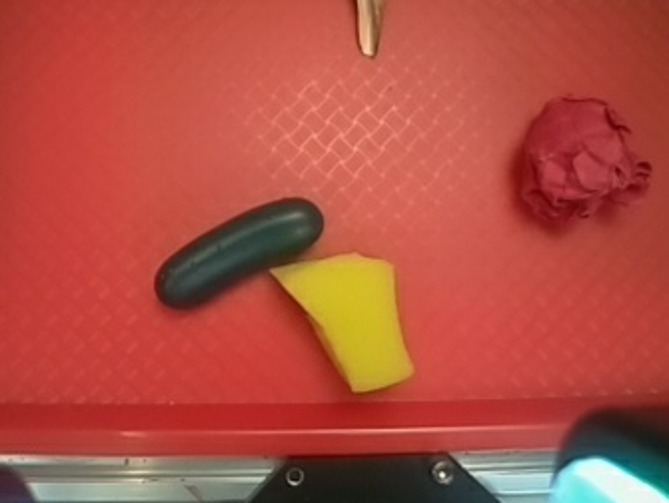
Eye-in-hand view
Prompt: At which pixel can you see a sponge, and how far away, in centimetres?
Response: x=352, y=318, 24.5 cm

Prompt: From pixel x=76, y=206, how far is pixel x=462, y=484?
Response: A string stretched from pixel x=76, y=206 to pixel x=462, y=484 would measure 18.9 cm.

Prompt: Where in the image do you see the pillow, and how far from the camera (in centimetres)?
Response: No pillow in view, so I can't say.

